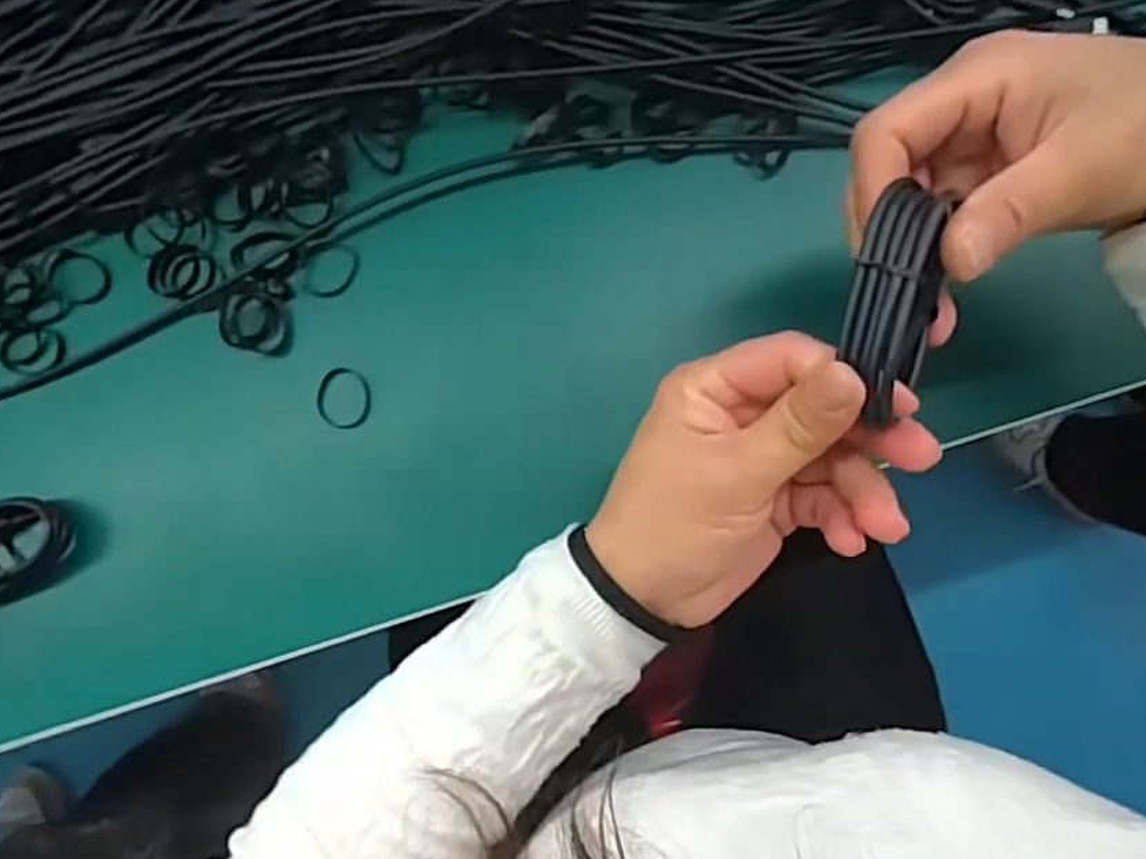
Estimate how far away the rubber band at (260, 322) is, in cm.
38.9
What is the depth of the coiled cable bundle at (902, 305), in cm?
25.5
